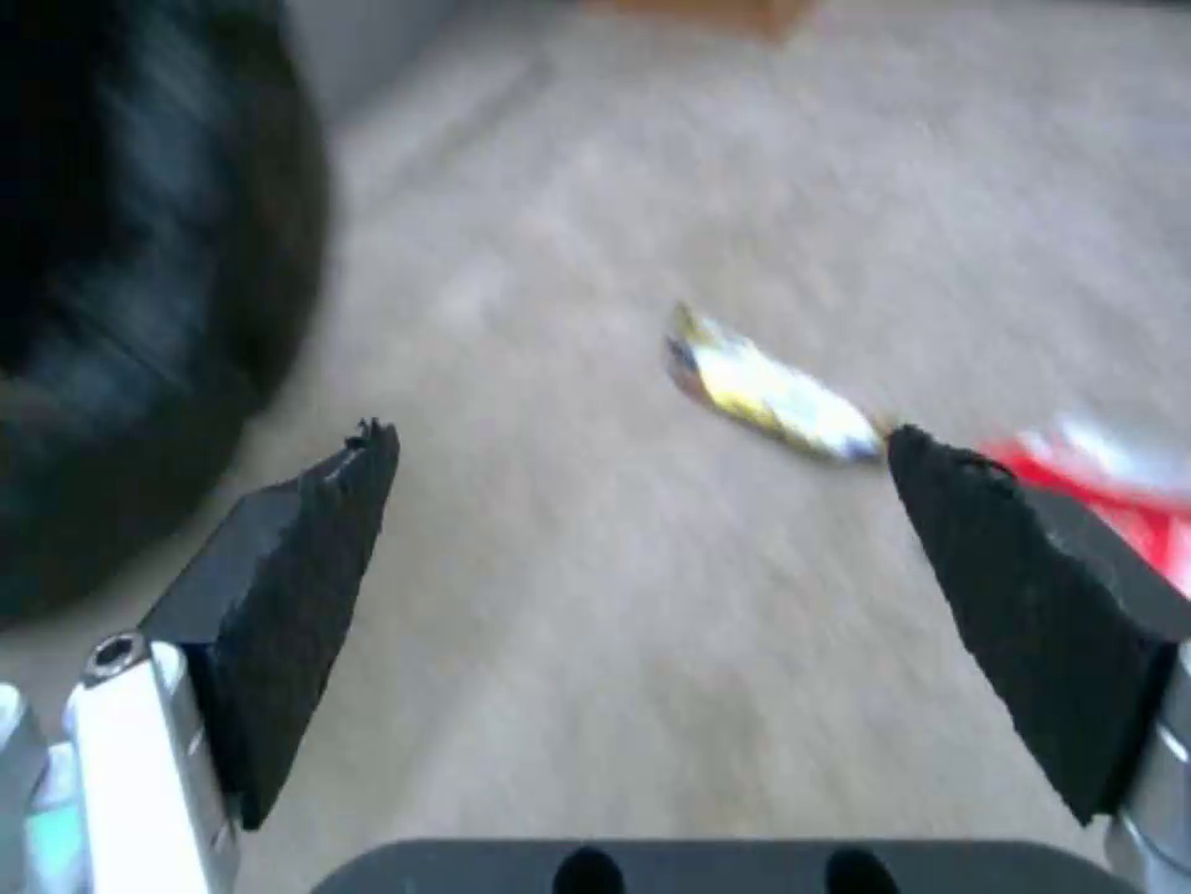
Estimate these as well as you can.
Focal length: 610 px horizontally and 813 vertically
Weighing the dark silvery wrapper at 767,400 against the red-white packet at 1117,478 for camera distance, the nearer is the red-white packet.
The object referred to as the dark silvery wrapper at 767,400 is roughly 19.6 centimeters long.
